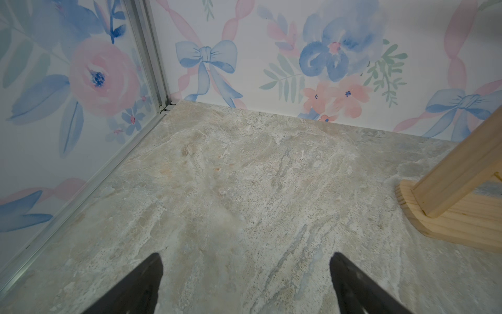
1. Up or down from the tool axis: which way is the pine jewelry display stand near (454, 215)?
down
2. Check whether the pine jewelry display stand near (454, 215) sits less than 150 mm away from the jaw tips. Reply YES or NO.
NO
